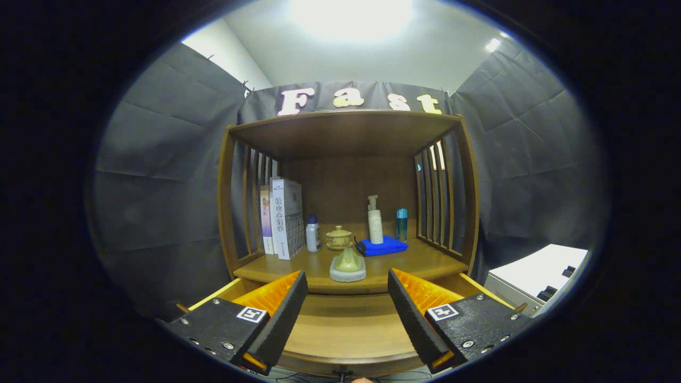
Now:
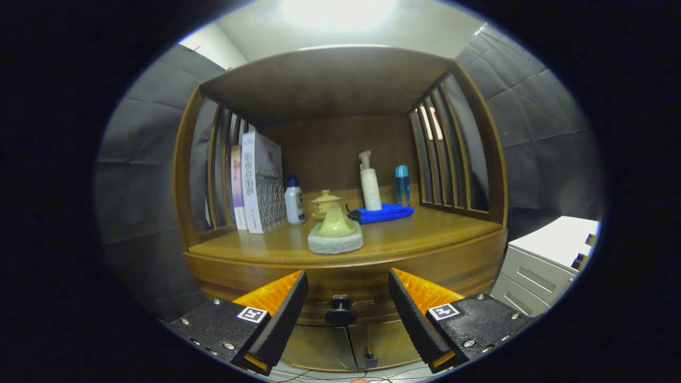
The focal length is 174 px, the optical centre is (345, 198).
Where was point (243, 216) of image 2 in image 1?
[271, 244]
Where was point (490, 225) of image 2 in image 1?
[462, 266]
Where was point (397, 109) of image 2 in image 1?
[404, 152]
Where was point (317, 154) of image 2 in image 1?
[332, 191]
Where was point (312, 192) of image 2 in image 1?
[326, 223]
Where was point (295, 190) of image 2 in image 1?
[314, 226]
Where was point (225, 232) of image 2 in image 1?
[256, 257]
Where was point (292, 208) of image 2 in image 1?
[312, 240]
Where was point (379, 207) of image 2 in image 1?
[380, 241]
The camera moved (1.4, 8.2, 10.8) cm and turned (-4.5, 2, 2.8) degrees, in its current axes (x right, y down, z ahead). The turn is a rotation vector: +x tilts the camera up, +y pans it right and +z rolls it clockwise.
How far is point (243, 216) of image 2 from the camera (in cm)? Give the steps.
In image 1: (271, 244)
Lens distortion: too large to triangulate
Depth ≈ 36.7 cm
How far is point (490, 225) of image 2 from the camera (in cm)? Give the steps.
In image 1: (462, 266)
Lens distortion: too large to triangulate
Depth ≈ 20.8 cm
